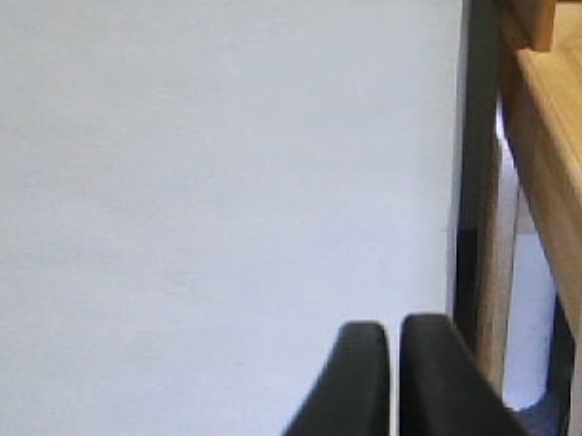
est. distance the bare white wall at x=128, y=113 to point x=525, y=113 ... 343 mm
the bare white wall at x=128, y=113 distance from lens ... 836 mm
range point x=493, y=231 to point x=19, y=143 ... 536 mm
lens-to-point x=86, y=79 distance ... 822 mm
